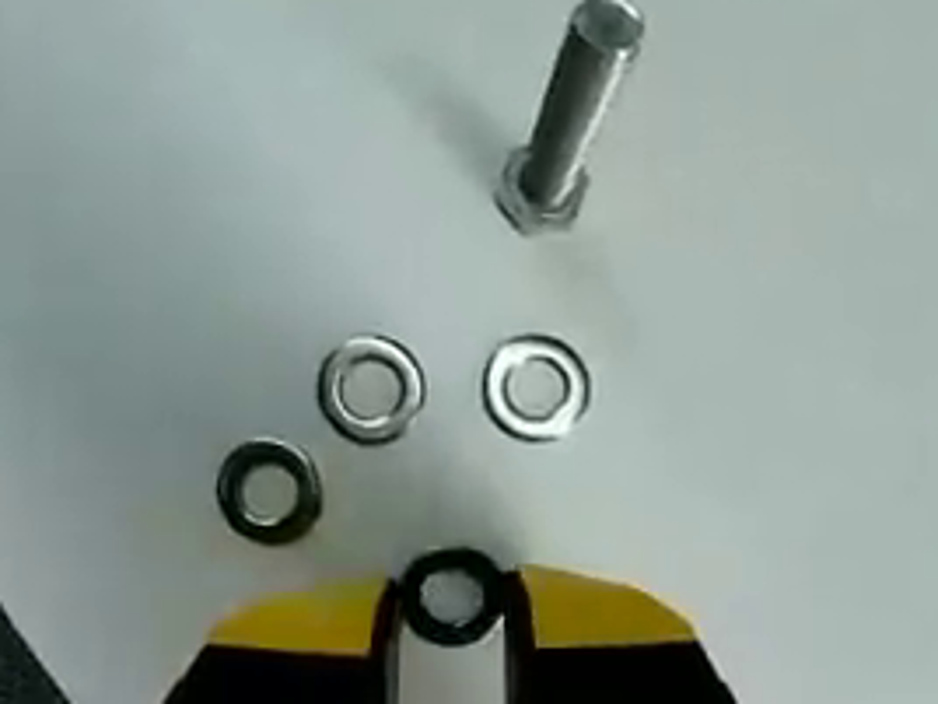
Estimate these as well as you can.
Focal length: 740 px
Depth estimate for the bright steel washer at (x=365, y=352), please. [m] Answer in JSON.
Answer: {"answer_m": 0.133}
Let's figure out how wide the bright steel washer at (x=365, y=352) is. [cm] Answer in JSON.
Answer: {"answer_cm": 1.9}
